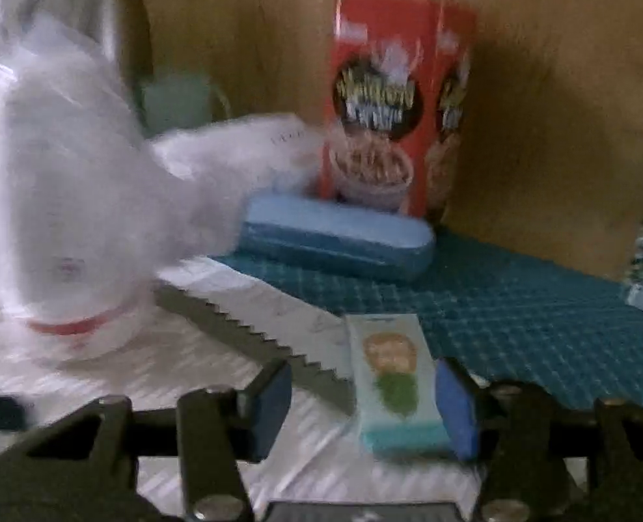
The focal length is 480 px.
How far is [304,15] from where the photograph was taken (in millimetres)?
447

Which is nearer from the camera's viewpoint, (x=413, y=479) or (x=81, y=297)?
(x=413, y=479)

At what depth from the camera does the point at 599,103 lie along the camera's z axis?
0.321 m

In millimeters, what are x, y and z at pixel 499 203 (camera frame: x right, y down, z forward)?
(155, -51, 402)

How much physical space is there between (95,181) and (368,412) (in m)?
0.164

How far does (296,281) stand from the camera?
0.315 meters

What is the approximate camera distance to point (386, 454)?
0.634 feet

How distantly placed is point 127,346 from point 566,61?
37.0cm

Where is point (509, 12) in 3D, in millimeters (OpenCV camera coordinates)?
(149, -203, 334)

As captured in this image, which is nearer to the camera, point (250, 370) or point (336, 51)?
point (250, 370)

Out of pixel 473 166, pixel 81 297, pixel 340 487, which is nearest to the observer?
pixel 340 487

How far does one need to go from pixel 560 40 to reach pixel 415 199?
0.583 ft

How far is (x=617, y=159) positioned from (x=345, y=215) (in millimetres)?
224

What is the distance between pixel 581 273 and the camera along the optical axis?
345mm

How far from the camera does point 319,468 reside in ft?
0.616

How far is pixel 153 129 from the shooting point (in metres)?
0.518

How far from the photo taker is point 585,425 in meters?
0.077

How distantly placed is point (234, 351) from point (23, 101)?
16.5 cm

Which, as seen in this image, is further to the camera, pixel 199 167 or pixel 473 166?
pixel 473 166

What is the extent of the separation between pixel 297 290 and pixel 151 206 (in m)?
0.109

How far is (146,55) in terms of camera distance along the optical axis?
494mm

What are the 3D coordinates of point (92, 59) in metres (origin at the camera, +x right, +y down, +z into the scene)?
(-0.108, -0.092, 0.193)

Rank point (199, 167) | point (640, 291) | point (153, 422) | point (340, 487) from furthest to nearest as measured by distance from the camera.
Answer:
point (640, 291) → point (199, 167) → point (340, 487) → point (153, 422)
